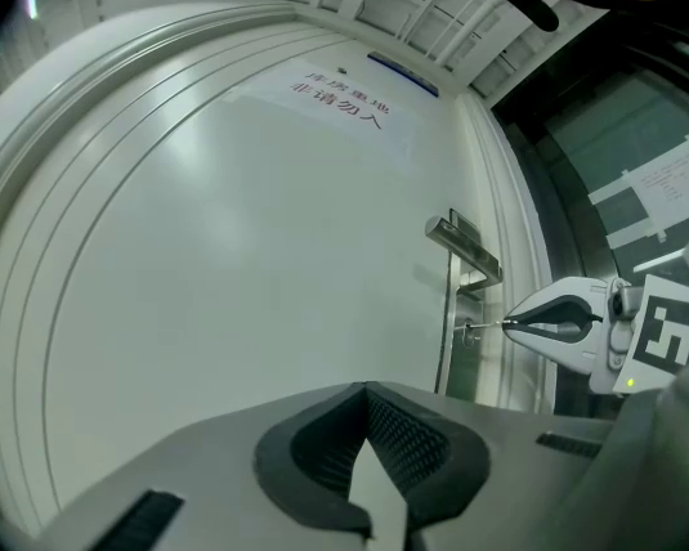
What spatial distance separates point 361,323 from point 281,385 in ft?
0.308

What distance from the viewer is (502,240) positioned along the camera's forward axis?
0.917ft

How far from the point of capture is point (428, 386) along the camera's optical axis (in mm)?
190

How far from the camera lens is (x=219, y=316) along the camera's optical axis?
0.152 m

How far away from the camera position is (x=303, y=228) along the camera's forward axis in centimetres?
20.1

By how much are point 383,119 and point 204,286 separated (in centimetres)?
40.5

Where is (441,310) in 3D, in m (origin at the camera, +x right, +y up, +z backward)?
(0.123, -0.045, -0.227)

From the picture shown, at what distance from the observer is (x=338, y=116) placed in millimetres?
279

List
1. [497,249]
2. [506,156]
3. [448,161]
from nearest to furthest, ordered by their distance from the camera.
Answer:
[497,249], [448,161], [506,156]

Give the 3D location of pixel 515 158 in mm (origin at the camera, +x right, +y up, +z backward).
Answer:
(675, 491, -551)

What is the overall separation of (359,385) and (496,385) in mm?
232

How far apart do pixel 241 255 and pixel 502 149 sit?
2.329ft

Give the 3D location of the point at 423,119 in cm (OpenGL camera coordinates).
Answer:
(18.3, 39.1, -38.6)

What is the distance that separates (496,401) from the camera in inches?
7.23

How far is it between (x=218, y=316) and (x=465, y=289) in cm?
28.9

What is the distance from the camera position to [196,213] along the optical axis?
0.556ft

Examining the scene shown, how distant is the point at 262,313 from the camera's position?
164 mm

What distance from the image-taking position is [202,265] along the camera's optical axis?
0.159 meters

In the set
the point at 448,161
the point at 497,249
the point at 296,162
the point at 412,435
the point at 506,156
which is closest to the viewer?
the point at 412,435

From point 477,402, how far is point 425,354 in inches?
4.46

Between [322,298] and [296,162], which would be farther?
[296,162]

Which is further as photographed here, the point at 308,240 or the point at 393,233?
the point at 393,233

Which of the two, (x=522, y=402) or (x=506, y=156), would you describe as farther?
(x=506, y=156)
